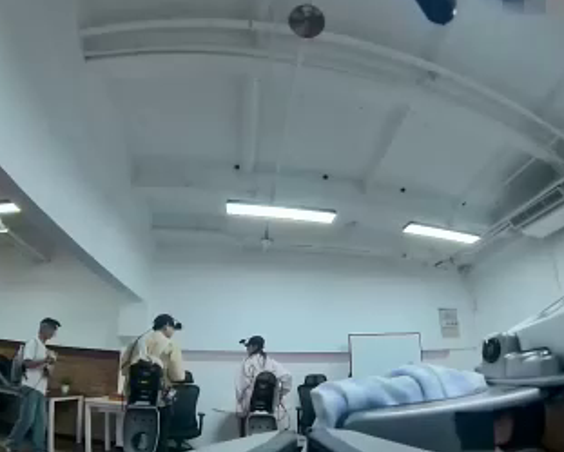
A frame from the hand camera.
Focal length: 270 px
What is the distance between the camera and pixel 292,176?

Approx. 3.31 meters.

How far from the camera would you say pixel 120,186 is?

Approx. 2.76 meters.

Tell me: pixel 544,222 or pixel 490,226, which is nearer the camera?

Pixel 544,222.

